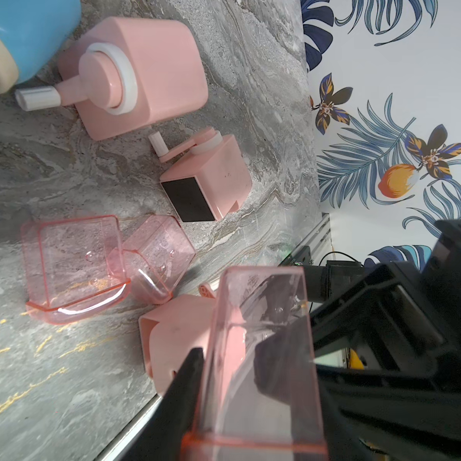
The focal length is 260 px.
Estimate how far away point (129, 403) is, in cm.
21.7
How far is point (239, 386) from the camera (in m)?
0.074
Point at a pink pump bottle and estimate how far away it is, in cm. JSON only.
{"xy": [132, 72], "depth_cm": 14.3}
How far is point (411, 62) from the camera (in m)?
0.563
